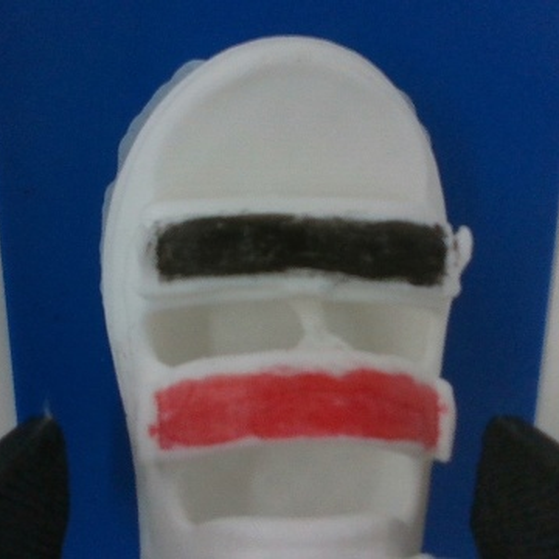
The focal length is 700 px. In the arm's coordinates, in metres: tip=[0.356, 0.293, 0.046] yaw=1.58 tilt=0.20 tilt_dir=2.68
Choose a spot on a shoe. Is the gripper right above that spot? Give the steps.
Shoe: pixel (283, 336)
Spot straight below the gripper: (277, 465)
Gap right in the picture ~ -0.001 m
Gap up in the picture ~ 0.025 m
Picture right, in the arm's axes = (cos(yaw), sin(yaw)) = (cos(1.58), sin(1.58)) = (-0.009, 1.000)
Picture up, in the arm's axes = (-sin(yaw), cos(yaw)) = (-1.000, -0.009)
Move = gap right * picture right + gap up * picture up = -0.001 * (-0.009, 1.000) + 0.025 * (-1.000, -0.009) = (-0.025, -0.001) m
Target = tip + move = (0.356, 0.293) + (-0.025, -0.001) = (0.331, 0.292) m
Distance to move = sqrt((-0.025)**2 + (-0.001)**2) = 0.025 m
Lined up (within 0.02 m)? 0.025 >= 0.02, so no
